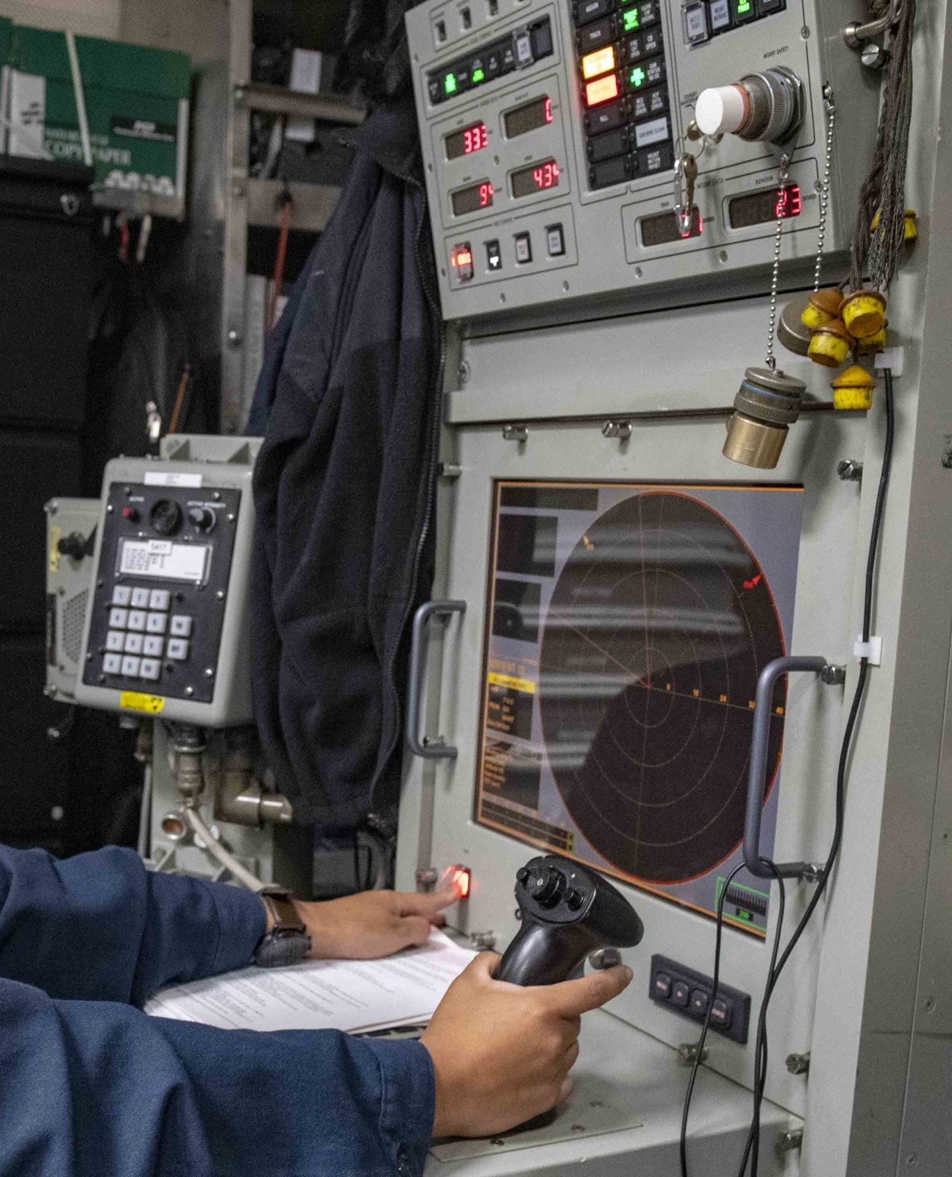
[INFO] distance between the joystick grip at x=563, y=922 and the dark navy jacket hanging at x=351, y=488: 46 centimeters
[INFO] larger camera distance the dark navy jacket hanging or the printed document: the dark navy jacket hanging
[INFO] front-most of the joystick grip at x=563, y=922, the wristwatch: the joystick grip
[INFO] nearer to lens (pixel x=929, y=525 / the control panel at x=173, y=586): pixel x=929, y=525
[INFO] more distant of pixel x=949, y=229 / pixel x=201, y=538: pixel x=201, y=538
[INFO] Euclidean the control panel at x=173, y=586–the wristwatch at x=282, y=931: 34 centimeters
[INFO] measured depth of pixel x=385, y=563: 144 centimeters
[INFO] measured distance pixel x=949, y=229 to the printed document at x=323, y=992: 63 centimeters
